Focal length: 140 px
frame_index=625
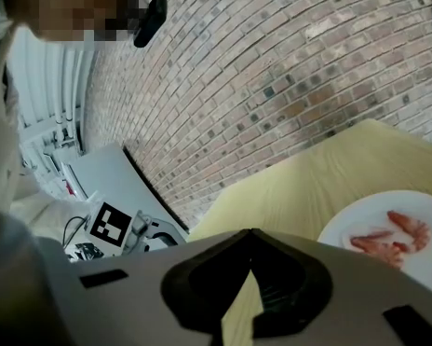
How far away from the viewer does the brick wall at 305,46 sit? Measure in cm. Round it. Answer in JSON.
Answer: {"value_cm": 33}
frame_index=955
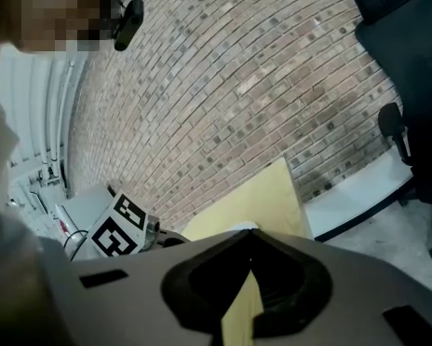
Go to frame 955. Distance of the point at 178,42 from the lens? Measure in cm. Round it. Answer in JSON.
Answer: {"value_cm": 62}
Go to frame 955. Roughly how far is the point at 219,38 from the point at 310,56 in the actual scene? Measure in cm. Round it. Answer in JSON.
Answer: {"value_cm": 47}
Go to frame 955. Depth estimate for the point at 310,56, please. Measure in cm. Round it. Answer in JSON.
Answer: {"value_cm": 41}
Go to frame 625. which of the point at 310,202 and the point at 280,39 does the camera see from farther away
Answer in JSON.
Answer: {"value": "point at 280,39"}
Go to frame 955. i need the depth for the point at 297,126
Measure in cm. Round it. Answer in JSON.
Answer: {"value_cm": 58}
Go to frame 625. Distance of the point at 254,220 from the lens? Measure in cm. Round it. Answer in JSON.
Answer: {"value_cm": 28}
